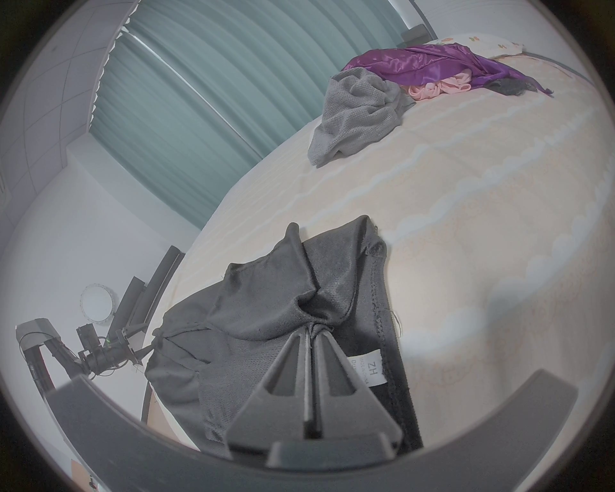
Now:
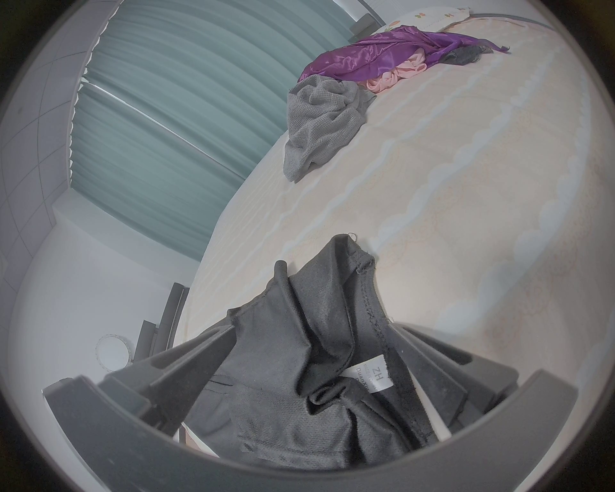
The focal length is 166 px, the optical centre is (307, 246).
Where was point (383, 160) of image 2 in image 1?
[413, 162]
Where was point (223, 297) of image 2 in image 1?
[218, 266]
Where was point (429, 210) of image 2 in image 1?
[452, 216]
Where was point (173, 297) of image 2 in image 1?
[167, 260]
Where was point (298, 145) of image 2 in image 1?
[329, 131]
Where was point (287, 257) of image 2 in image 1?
hidden
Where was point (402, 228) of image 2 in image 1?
[422, 227]
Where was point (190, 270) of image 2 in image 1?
[189, 236]
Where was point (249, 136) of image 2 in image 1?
[277, 116]
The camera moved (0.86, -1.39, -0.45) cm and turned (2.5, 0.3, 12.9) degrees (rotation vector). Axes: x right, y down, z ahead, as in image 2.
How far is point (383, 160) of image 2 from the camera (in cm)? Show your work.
Same point in image 1: (413, 162)
Lens distortion: too large to triangulate
Depth ≈ 15.2 cm
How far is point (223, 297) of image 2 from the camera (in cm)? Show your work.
Same point in image 1: (218, 266)
Lens distortion: too large to triangulate
Depth ≈ 33.5 cm
